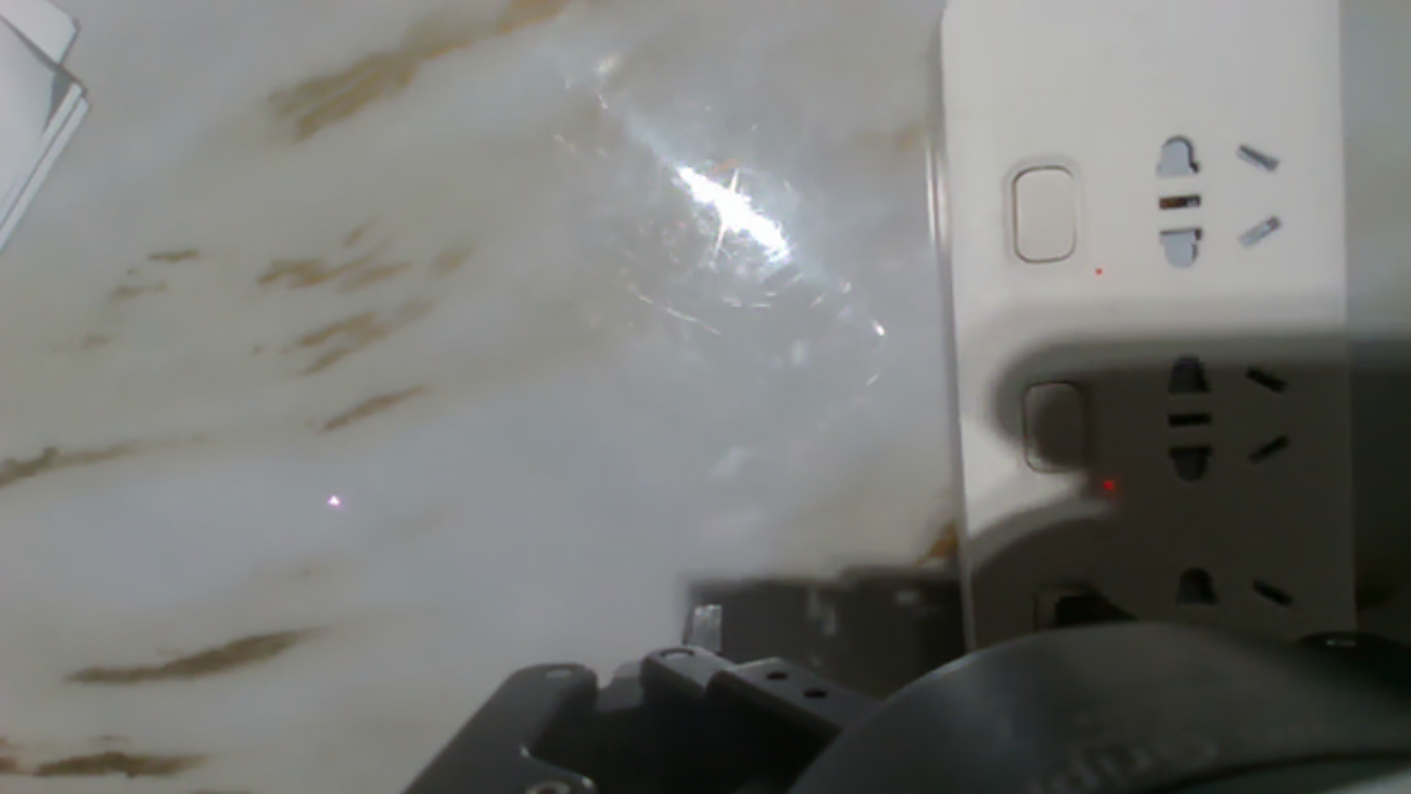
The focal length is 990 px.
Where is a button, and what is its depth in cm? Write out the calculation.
Location: (1043, 215)
Edges: (1045, 168), (1045, 261)
Size in pixels = 261 - 168 = 93 px
Actual size ≈ 1.9 cm
Distance from the camera = focal length * actual size / size in pixels = 990 * 1.9 / 93 = 20.2 cm
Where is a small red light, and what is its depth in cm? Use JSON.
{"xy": [1112, 486], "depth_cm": 20.6}
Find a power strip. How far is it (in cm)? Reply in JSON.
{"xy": [1304, 221], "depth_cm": 19.7}
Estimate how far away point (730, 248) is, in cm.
23.8
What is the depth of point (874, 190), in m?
0.233
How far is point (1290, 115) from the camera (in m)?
0.195
